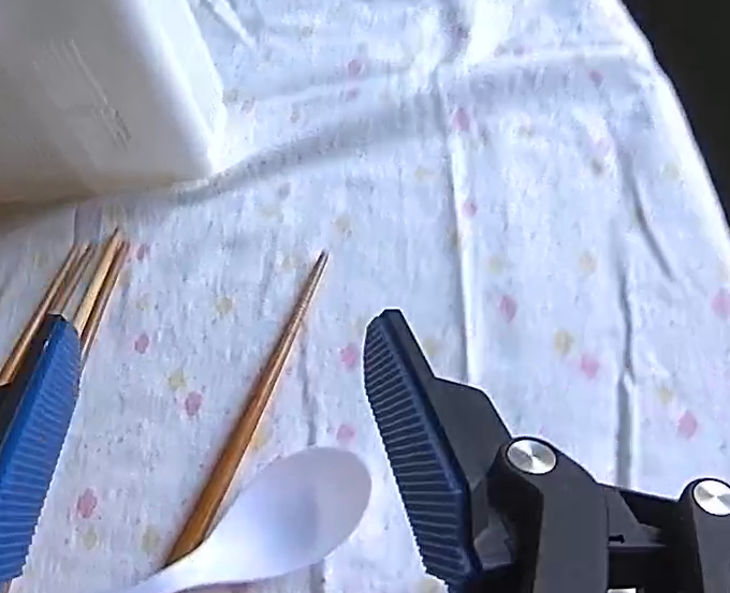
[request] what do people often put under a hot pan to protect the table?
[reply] a trivet
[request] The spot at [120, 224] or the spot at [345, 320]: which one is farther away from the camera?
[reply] The spot at [120, 224]
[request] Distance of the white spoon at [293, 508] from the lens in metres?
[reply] Around 0.216 metres
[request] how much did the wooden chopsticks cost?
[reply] i can't tell what they cost from a photo.
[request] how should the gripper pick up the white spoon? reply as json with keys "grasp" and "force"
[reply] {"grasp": "close the jaws across the handle", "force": "gentle"}
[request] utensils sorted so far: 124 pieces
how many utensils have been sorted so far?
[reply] 124 pieces
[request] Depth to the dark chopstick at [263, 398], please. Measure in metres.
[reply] Around 0.239 metres
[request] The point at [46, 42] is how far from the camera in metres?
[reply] Around 0.225 metres
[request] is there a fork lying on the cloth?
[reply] no, no fork in view
